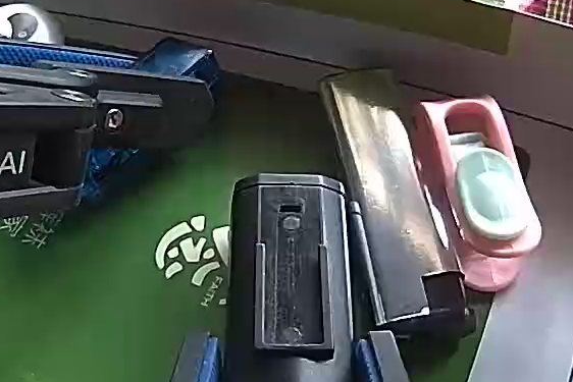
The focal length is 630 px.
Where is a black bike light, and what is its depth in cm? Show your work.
Position in the image: (289, 327)
Opposite edges: (225, 330), (354, 332)
Apparent size = sqrt((354 - 225)^2 + (332 - 330)^2) = 129 px
True size ≈ 2.4 cm
Depth = focal length * true size / apparent size = 630 * 2.4 / 129 = 11.7 cm
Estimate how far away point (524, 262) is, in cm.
14.2
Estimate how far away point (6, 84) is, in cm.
9.4
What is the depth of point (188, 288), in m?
0.148
